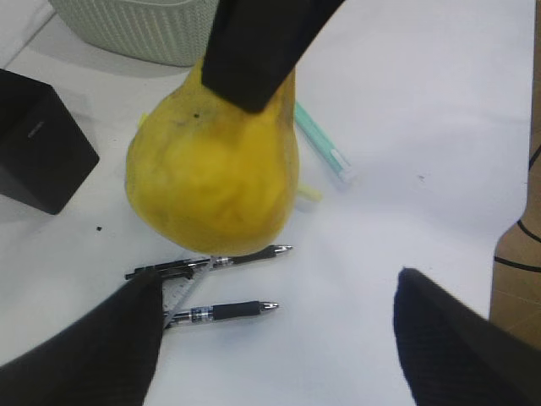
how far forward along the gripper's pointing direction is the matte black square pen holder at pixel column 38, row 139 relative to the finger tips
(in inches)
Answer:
9.2 in.
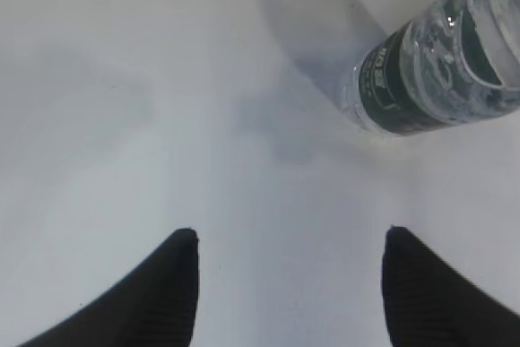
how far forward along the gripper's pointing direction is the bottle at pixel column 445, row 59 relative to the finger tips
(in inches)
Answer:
3.2 in.
